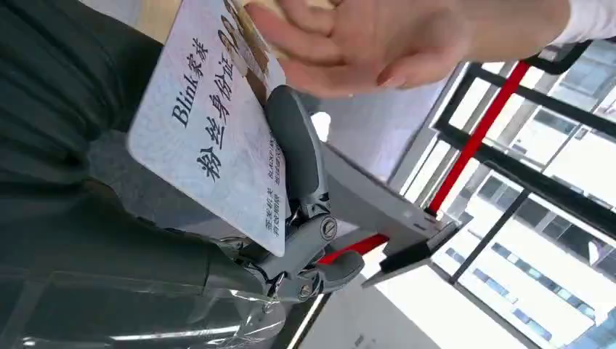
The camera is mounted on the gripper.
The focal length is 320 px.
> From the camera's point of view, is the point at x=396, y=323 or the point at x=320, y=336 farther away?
The point at x=320, y=336
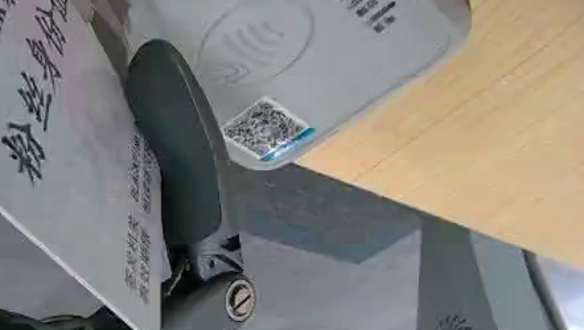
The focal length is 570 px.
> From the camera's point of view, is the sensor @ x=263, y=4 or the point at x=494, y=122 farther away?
The point at x=494, y=122
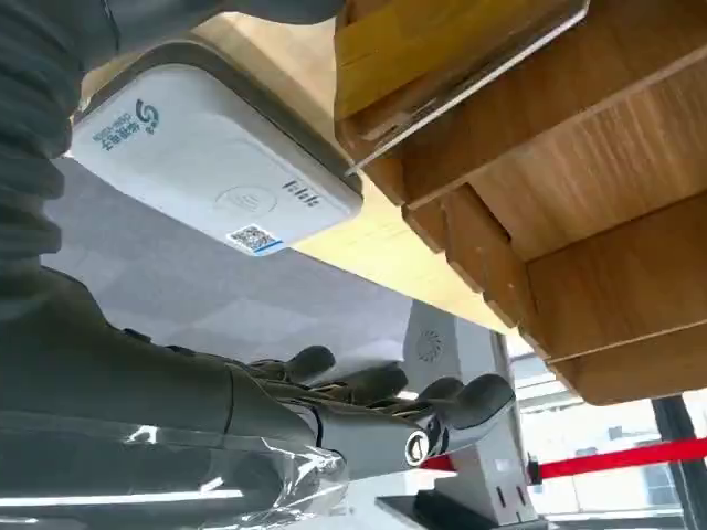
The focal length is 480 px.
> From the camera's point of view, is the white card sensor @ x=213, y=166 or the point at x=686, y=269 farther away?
The white card sensor @ x=213, y=166
